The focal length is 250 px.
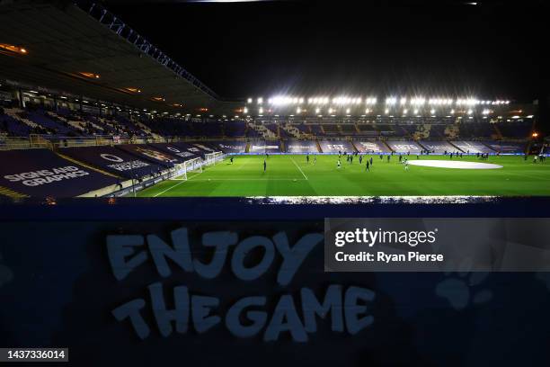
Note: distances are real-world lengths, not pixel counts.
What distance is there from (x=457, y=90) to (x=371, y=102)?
22209 millimetres

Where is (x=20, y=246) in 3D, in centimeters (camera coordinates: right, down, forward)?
(-290, 71, 287)

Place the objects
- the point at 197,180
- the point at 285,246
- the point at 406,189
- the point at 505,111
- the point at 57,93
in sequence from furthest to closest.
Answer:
the point at 505,111 > the point at 57,93 > the point at 197,180 > the point at 406,189 > the point at 285,246

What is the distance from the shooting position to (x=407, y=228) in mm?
2814

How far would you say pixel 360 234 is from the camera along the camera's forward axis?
285 centimetres

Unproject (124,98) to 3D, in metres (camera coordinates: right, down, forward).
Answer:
(-26.01, -14.67, 43.56)

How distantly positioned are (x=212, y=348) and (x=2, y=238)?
8.91ft

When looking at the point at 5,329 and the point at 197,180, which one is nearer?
the point at 5,329

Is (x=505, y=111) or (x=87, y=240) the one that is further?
(x=505, y=111)

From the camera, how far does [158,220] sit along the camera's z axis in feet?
9.30

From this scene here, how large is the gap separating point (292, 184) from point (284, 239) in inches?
875

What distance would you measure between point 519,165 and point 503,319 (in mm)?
48802

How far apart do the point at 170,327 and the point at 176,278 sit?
0.67 metres

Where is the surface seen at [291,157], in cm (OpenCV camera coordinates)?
(367, -565, 5559)

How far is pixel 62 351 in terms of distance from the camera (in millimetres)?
3088

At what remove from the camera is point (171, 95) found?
140 feet

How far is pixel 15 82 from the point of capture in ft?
109

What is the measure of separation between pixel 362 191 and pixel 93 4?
905 inches

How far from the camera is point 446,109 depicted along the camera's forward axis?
77000 mm

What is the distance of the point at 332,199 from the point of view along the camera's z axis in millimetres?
3139

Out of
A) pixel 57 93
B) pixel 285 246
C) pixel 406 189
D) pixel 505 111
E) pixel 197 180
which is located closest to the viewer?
pixel 285 246

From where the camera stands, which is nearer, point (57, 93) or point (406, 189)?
point (406, 189)

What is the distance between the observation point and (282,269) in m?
2.90
